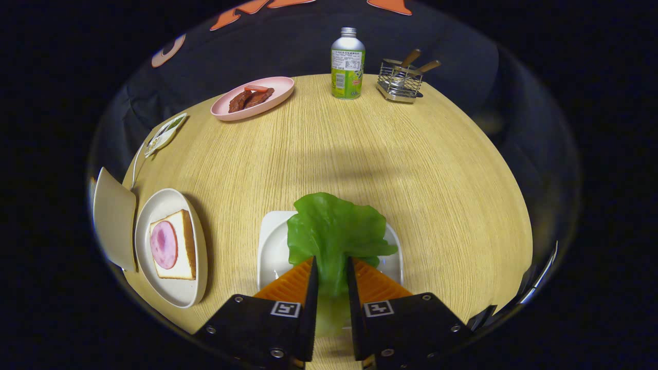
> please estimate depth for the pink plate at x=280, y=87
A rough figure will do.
It's roughly 34 centimeters from the lens.
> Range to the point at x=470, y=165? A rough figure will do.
The point at x=470, y=165 sits about 22 centimeters away.
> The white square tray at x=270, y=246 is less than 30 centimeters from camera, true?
yes
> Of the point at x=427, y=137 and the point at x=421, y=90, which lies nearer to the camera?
the point at x=427, y=137
